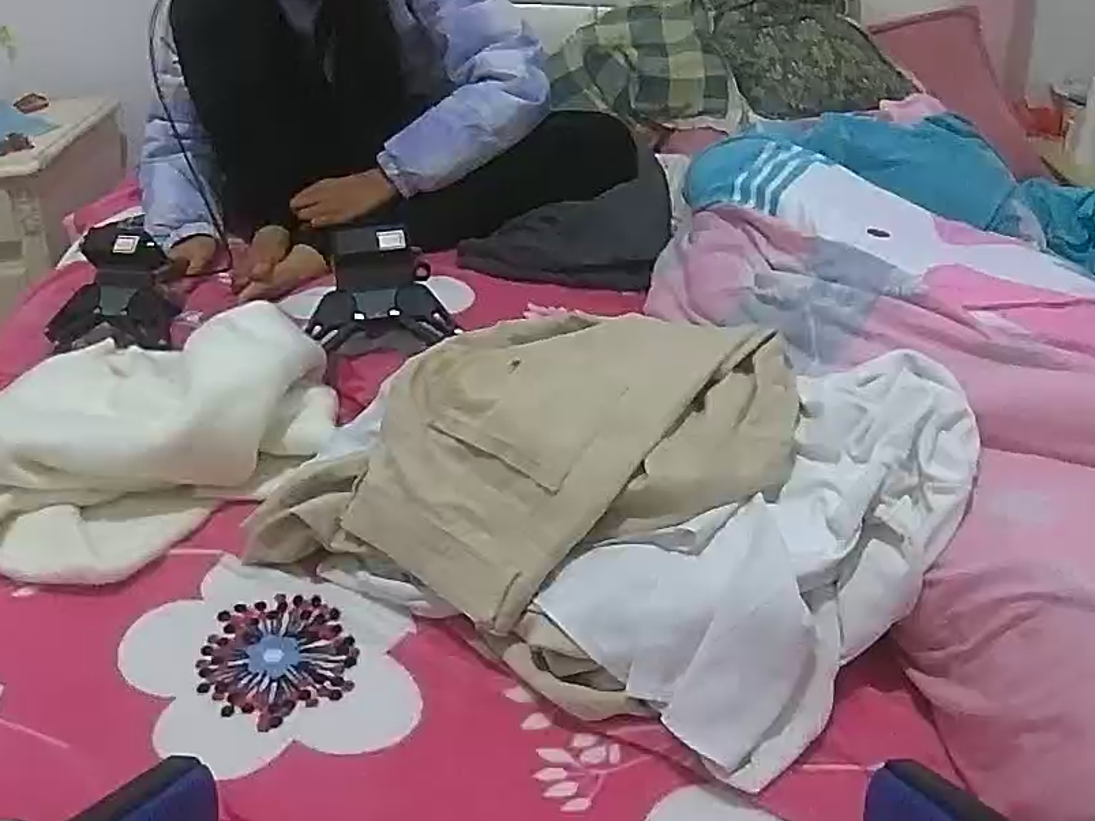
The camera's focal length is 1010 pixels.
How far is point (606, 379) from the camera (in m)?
0.731
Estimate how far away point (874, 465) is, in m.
0.668
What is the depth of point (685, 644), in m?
0.639
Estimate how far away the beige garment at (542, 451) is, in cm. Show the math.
Physical size ≈ 34.4 cm
Edge pixels: (363, 551), (762, 330)
Size in pixels = √((762 - 363)² + (551 - 330)²) = 456 px
Depth = focal length · physical size / size in pixels = 1010 · 34.4 / 456 = 76.2 cm
